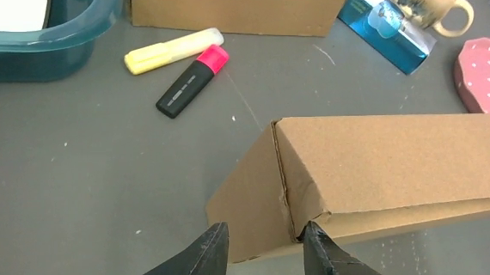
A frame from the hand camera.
1. After a 20 in push forward along its pointing axis, is the end effector still shy of the yellow highlighter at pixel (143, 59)? Yes or no?
No
2. Could you work out how far sideways the hand needs to shift to line up with the box at pixel (297, 8), in inches?
1.6 in right
3. How big is the sideways gap from the hand to the yellow highlighter, and which way, in inches?
5.0 in left
4. How far ahead of the fingertips, along the gripper's axis, is the box at pixel (297, 8), in inches?
14.0 in
